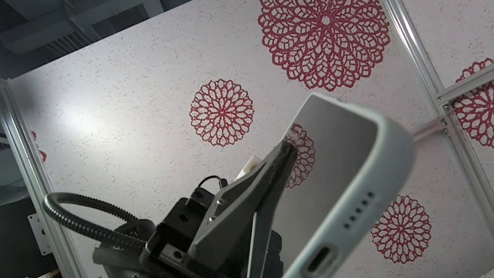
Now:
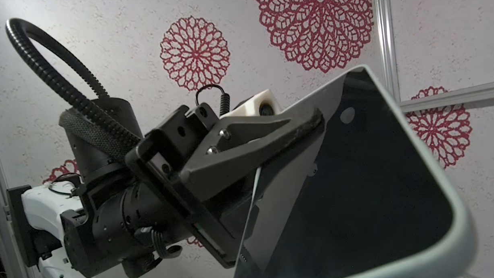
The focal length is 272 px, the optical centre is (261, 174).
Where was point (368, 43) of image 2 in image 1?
[389, 43]
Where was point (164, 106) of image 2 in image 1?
[204, 168]
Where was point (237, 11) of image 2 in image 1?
[250, 61]
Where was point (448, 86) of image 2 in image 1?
out of view
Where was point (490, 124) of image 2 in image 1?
out of view
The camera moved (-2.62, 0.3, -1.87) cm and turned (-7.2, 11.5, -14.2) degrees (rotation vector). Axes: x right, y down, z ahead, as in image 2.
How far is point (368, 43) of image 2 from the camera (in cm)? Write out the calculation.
Same point in image 1: (389, 43)
Lens distortion: small, but non-square pixels can throw off triangulation
Estimated depth ~ 81.5 cm
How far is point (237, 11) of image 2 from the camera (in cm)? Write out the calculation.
Same point in image 1: (250, 61)
Lens distortion: small, but non-square pixels can throw off triangulation
Estimated depth ~ 70.5 cm
